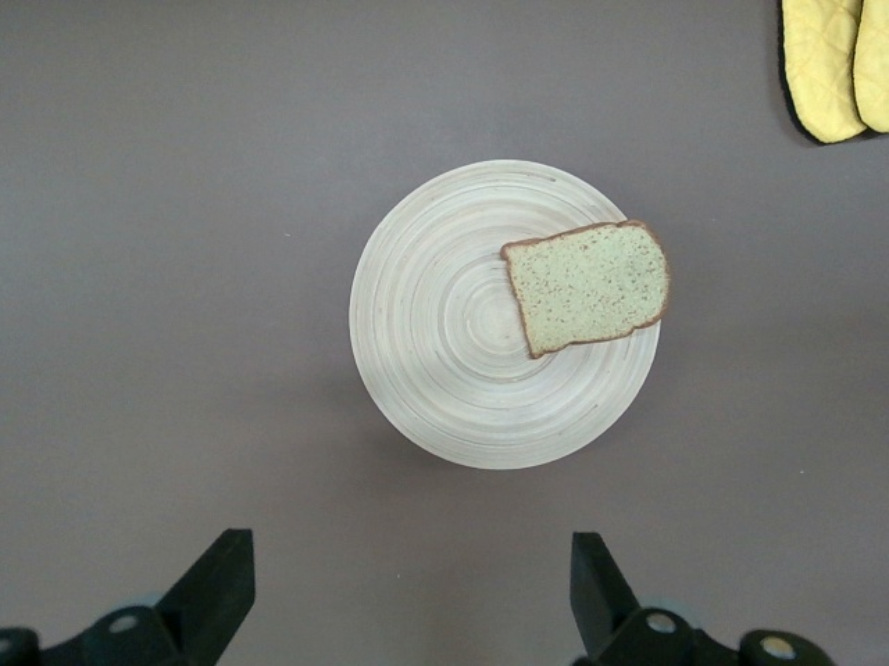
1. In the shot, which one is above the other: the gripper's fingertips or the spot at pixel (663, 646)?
In the shot, the gripper's fingertips are above the spot at pixel (663, 646).
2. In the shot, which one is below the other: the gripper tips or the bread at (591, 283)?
The gripper tips appear below the bread at (591, 283) in the shot.
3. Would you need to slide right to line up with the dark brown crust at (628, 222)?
Yes
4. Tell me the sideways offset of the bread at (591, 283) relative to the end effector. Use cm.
Roughly 14.1 cm to the right.
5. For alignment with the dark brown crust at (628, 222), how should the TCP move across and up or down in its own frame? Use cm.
Go 16.9 cm to the right and 13.8 cm up.
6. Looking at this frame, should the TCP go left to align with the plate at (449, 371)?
No
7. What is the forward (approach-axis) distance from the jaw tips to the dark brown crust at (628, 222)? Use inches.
Roughly 12.8 in ahead of the tips.
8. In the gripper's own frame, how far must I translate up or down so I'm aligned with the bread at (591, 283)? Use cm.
For the arm to point straight at the bread at (591, 283), its up/down shift in the gripper's frame is 8.4 cm up.
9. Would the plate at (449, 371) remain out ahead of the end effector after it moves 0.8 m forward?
No
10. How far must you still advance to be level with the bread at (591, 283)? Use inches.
The bread at (591, 283): 13.5 in.
